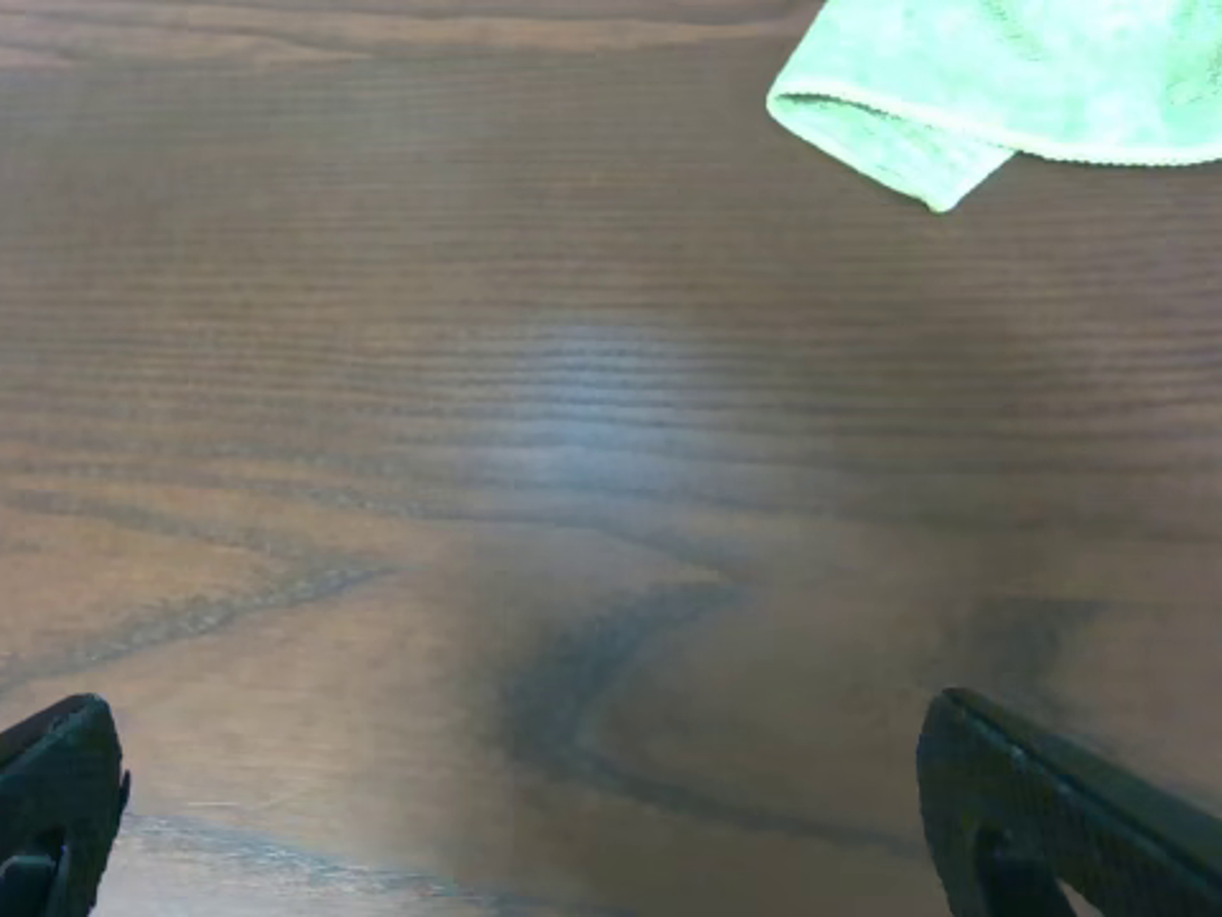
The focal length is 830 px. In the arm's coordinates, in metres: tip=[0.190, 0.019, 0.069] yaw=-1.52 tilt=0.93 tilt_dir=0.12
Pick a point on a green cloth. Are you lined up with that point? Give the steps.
Green cloth: at (930, 87)
Going straight down, the gripper lands at: (542, 822)
Gap right in the image ≈ 0.117 m
Gap up in the image ≈ 0.196 m
Image right, in the arm's axes = (cos(yaw), sin(yaw)) = (cos(-1.52), sin(-1.52)) = (0.051, -0.999)
Image up, in the arm's axes = (-sin(yaw), cos(yaw)) = (0.999, 0.051)
Move = gap right × image right + gap up × image up = 0.117 × (0.051, -0.999) + 0.196 × (0.999, 0.051) = (0.202, -0.107) m
Goal = tip + move = (0.190, 0.019) + (0.202, -0.107) = (0.392, -0.088) m
Length of the move = √(0.202² + (-0.107)²) = 0.229 m
Lined up (within 0.02 m)? 0.229 ≥ 0.02, so no
